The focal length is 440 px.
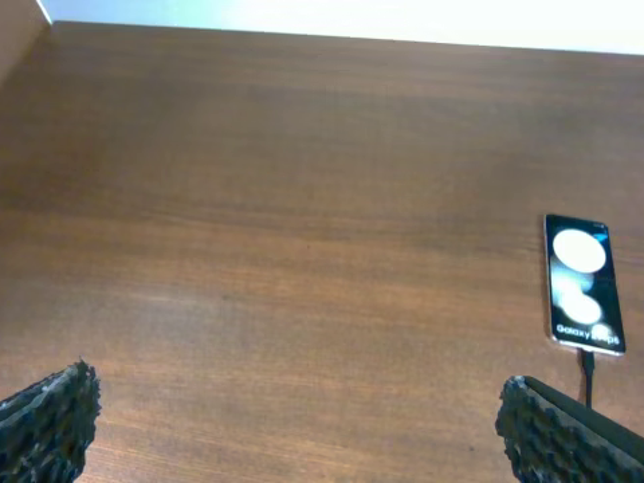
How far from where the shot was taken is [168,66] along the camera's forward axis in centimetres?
69.2

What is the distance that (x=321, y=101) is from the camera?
650 millimetres

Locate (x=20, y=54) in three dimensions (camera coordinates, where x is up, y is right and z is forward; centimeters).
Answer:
(31.1, -50.1, 70.1)

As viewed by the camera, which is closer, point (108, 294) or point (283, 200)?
point (108, 294)

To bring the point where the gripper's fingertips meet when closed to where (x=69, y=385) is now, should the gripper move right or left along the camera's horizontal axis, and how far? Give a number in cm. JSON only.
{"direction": "left", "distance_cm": 4.6}

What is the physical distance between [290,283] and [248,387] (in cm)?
11.8

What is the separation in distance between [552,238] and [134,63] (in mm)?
664

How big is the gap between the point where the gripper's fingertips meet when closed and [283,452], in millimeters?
330

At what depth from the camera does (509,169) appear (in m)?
0.581

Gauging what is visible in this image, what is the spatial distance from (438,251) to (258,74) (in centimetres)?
40.1

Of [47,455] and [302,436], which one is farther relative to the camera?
[302,436]

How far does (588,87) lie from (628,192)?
0.211 meters

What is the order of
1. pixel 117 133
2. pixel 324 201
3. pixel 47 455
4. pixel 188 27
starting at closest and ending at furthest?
1. pixel 47 455
2. pixel 324 201
3. pixel 117 133
4. pixel 188 27

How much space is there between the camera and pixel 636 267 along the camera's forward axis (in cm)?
50.1

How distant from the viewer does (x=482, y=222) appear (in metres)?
0.532

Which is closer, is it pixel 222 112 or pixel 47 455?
pixel 47 455

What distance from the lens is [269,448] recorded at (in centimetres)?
38.7

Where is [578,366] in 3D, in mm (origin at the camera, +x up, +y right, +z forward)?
(-124, 254, 436)

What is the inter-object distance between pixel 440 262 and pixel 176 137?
39.2cm

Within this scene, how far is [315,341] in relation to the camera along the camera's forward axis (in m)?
0.444

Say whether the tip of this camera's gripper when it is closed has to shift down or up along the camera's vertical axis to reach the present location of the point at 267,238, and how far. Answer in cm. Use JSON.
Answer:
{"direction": "up", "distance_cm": 3.8}

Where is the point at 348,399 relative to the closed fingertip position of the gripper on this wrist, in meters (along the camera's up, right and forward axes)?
(-0.115, 0.028, 0.318)

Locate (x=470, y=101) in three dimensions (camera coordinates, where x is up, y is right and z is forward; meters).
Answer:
(0.209, 0.221, 0.656)

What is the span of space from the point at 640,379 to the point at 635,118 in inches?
15.94

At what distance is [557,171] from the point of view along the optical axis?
1.906ft

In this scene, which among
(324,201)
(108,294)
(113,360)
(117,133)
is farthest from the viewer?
(117,133)

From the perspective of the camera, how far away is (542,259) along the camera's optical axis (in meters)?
0.504
